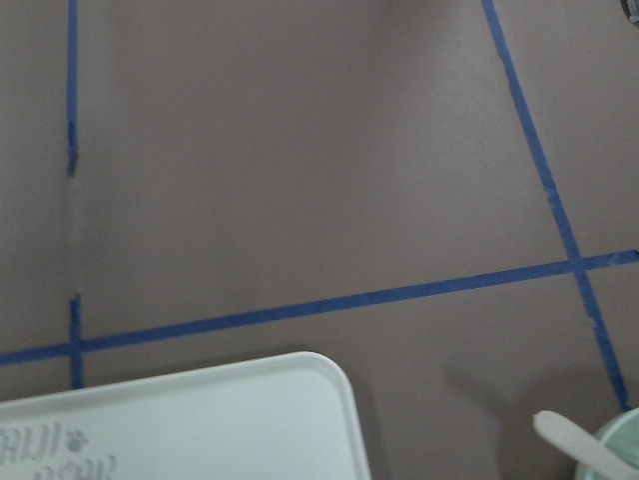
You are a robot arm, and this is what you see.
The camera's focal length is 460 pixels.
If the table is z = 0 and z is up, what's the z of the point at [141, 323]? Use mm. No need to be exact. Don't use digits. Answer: zero millimetres
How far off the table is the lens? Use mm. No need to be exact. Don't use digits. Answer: three hundred sixty-two millimetres
